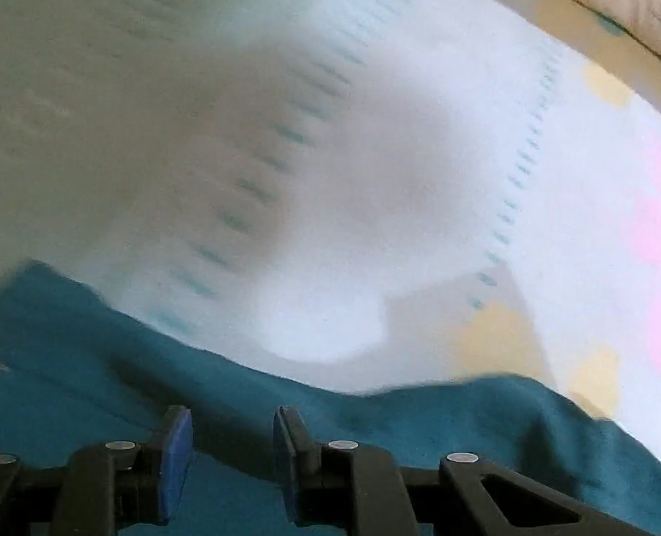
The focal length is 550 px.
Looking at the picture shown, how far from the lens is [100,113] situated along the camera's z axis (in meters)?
0.307

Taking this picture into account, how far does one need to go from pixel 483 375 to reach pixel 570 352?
74 millimetres

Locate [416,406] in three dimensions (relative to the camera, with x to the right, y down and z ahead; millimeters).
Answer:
(42, 64, 254)

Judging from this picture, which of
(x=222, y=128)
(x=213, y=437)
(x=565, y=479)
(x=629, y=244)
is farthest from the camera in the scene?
(x=629, y=244)

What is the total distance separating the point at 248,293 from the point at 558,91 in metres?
0.349

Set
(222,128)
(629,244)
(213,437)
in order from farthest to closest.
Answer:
(629,244)
(222,128)
(213,437)

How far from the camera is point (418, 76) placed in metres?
0.399

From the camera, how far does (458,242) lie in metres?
0.339

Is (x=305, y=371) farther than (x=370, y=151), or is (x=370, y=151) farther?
(x=370, y=151)

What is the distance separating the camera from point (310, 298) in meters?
0.293

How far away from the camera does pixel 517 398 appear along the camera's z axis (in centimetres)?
27.8

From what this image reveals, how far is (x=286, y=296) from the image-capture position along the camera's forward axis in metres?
0.290

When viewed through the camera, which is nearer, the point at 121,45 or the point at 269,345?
the point at 269,345

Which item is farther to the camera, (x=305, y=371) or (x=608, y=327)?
(x=608, y=327)

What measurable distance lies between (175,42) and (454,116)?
206 mm

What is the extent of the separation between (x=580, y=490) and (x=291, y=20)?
0.372 metres

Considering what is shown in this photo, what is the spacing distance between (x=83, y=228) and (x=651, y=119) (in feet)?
1.763

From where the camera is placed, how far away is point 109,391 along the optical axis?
0.211 metres

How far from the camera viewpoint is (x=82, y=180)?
0.932 feet

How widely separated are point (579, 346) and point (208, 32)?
0.331 metres

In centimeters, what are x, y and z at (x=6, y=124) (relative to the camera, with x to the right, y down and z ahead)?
(-19.3, -9.1, 28.5)

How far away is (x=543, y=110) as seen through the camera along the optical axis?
1.414 ft

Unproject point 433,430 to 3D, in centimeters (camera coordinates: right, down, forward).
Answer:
(5.0, 7.5, 24.9)
